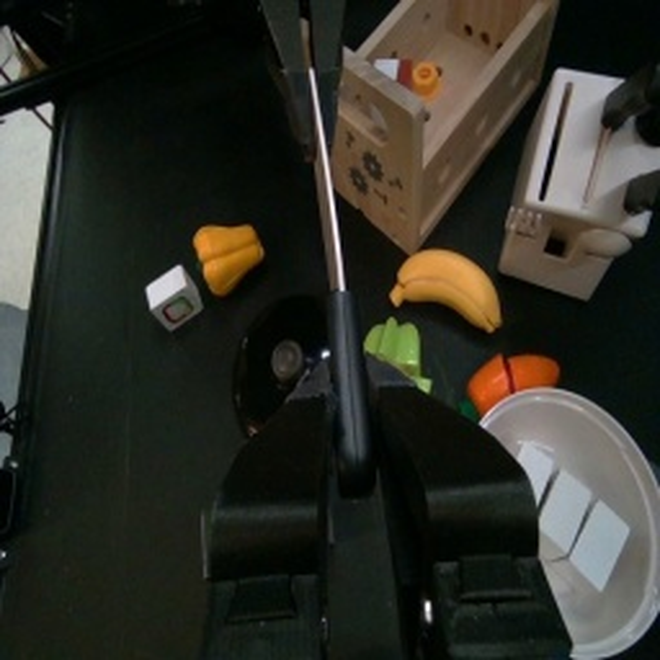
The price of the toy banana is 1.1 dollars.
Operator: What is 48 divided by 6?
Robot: It is 8.
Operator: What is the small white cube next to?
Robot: The small white cube is next to a yellow-orange toy pepper.
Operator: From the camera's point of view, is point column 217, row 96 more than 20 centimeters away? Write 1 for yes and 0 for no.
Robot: 1
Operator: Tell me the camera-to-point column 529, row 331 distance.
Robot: 35.5 centimeters
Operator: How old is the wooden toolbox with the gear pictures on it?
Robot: I can't tell how old the wooden toolbox is from a photo.
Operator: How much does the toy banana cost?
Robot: 1.1 dollars
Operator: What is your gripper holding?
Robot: My gripper is holding a knife with a black handle.
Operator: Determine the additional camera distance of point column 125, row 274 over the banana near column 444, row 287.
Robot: 11.4 centimeters
